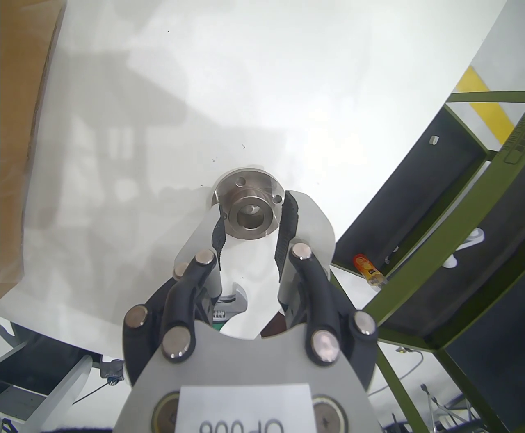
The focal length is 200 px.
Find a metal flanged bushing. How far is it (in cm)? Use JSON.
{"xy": [250, 196], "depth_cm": 12.6}
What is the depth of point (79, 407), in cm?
122.3
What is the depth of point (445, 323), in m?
0.563
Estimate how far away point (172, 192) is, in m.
0.145
